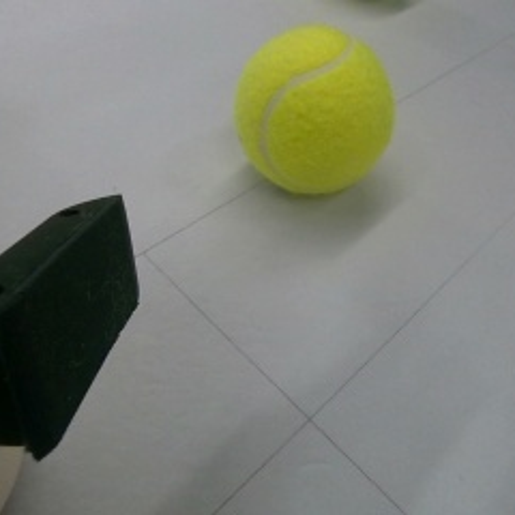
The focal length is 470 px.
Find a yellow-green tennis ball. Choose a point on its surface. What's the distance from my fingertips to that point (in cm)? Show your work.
Where the fingertips would meet: pixel (335, 237), depth ≈ 10.8 cm
Yellow-green tennis ball: pixel (314, 110), depth ≈ 16.5 cm
Forward = object depth − fingertip depth = 16.5 − 10.8 = 5.7 cm
Right of the fingertips ≈ -0.5 cm
Down from the fingertips ≈ -4.7 cm
Distance = √(forward² + right² + down²) = √(5.7² + (-0.5)² + (-4.7)²) = 7.4 cm
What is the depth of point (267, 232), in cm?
19.3
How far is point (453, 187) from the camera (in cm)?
22.2
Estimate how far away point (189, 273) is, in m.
0.175
